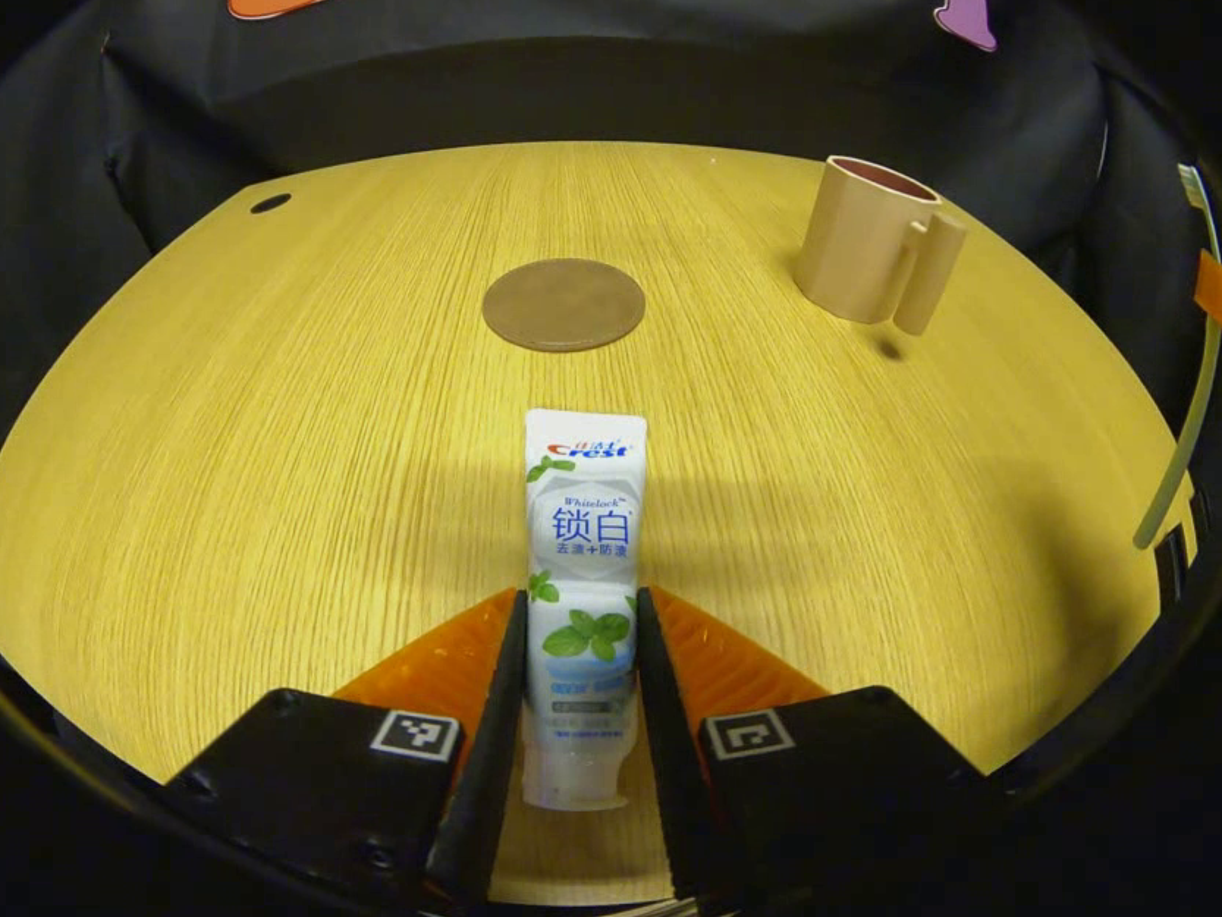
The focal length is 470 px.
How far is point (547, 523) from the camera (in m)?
0.124
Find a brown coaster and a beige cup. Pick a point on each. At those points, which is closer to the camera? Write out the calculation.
Brown coaster: at (564, 307), depth ≈ 25.0 cm
Beige cup: at (882, 241), depth ≈ 20.2 cm
Comparison: 20.2 < 25.0
Closer: beige cup
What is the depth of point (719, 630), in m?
0.111
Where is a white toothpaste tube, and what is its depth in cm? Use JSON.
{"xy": [583, 446], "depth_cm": 13.1}
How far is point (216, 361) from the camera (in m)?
0.220
